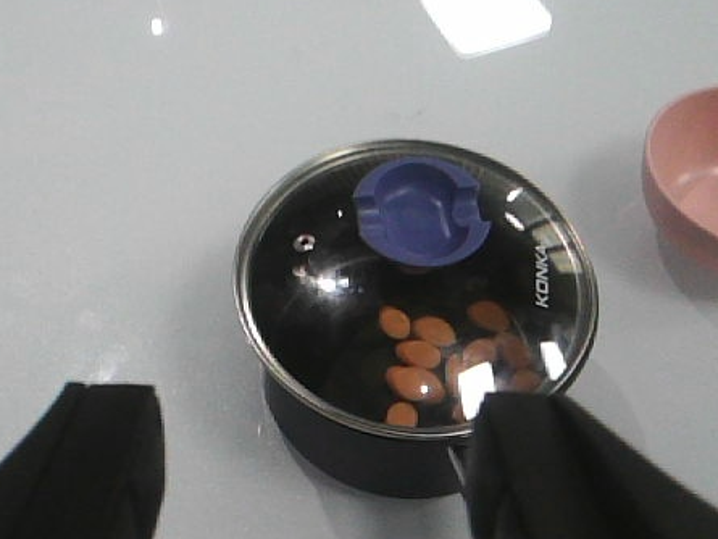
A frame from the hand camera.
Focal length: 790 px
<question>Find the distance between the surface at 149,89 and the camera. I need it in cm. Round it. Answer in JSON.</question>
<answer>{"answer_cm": 59}</answer>
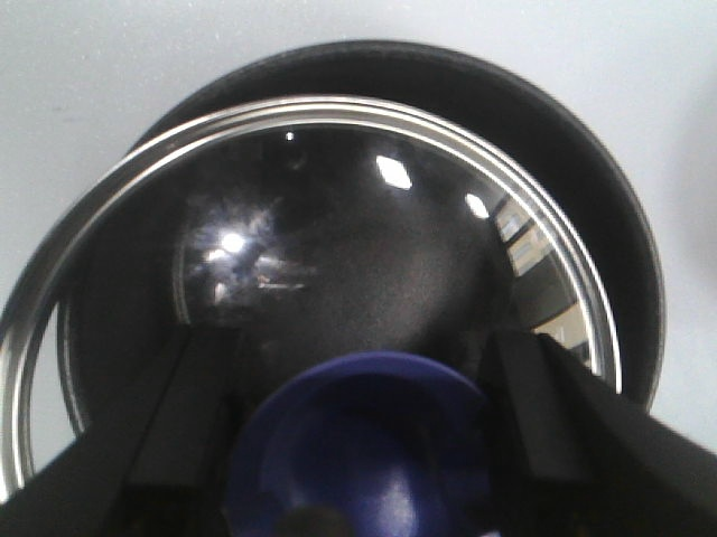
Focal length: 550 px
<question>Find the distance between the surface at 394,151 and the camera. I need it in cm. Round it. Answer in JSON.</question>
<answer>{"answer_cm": 19}</answer>
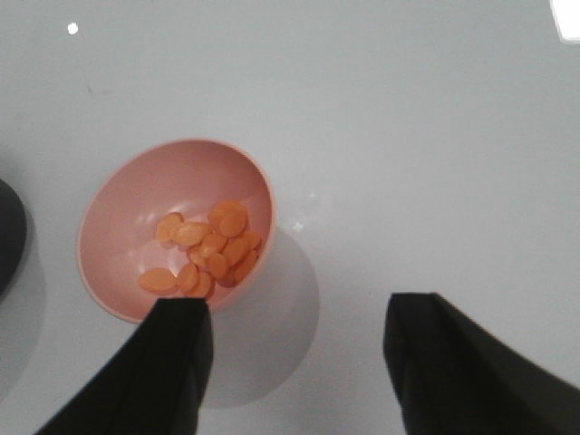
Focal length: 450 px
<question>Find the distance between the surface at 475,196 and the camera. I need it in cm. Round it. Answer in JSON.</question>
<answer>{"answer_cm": 33}</answer>
